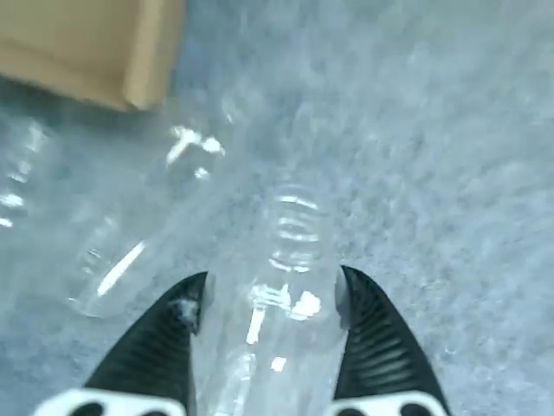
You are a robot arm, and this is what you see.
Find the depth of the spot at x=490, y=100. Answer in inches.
6.8
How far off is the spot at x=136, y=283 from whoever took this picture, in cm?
19.3
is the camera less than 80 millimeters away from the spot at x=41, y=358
no
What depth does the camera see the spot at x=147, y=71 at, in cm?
12.2
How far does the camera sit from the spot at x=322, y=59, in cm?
16.3
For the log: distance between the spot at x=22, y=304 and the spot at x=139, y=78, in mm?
141
